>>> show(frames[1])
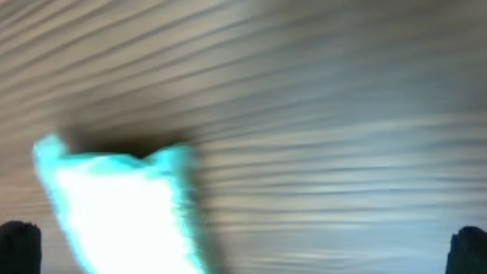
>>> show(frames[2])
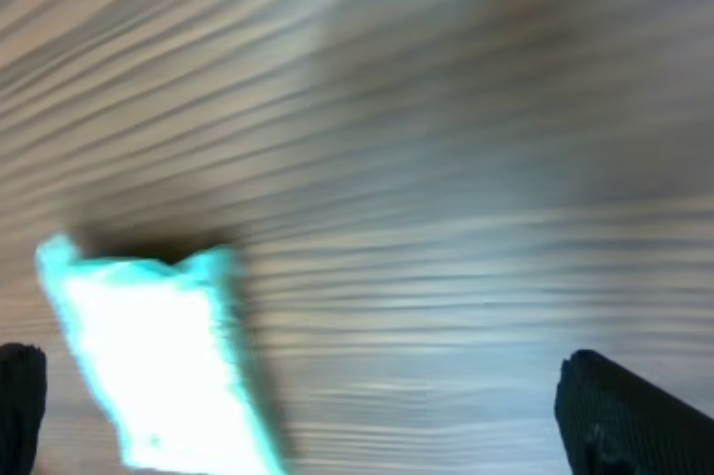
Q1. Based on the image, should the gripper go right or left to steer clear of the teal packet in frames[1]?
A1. right

